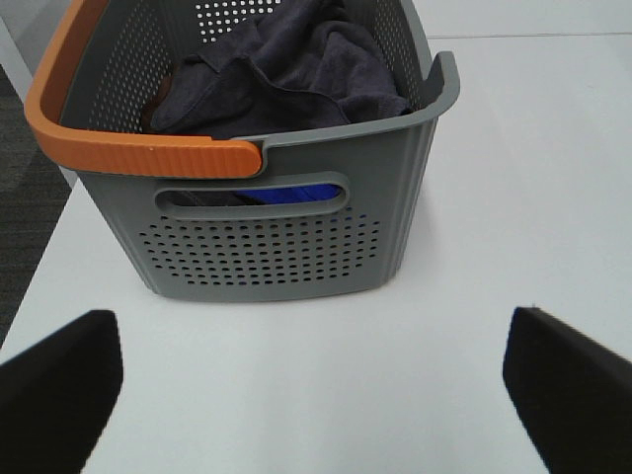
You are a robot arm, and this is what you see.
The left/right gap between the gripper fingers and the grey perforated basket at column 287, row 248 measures 1.6 cm left.
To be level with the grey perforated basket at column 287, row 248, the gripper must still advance 22.0 cm.
